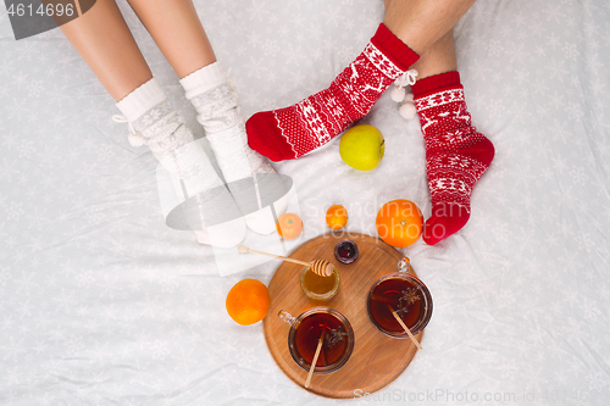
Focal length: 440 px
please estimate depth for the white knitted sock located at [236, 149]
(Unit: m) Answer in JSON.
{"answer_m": 0.857}
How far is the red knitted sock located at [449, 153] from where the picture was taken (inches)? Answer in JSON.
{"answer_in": 33.1}
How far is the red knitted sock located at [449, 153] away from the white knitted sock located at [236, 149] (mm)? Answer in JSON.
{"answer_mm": 412}
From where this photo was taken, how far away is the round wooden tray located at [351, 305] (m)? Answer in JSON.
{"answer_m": 0.755}
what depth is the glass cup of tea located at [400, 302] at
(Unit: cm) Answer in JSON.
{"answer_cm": 71.3}
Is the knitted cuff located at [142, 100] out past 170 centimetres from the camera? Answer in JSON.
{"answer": false}
